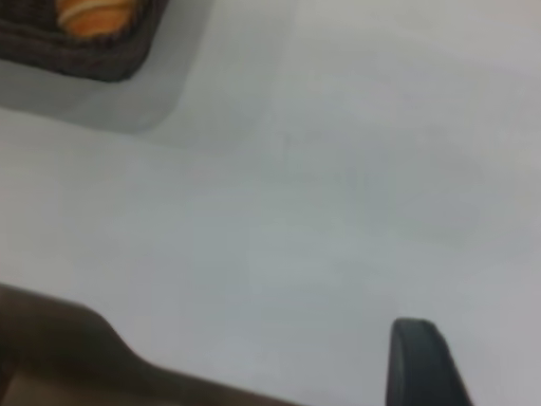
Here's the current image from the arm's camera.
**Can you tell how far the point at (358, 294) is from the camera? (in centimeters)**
around 42.5 centimeters

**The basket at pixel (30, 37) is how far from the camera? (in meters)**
around 0.379 meters

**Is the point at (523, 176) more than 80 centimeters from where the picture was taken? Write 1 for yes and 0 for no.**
0

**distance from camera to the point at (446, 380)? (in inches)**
around 4.0 inches

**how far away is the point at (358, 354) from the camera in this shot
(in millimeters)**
around 411 millimeters

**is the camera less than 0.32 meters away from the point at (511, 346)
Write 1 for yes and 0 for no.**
0

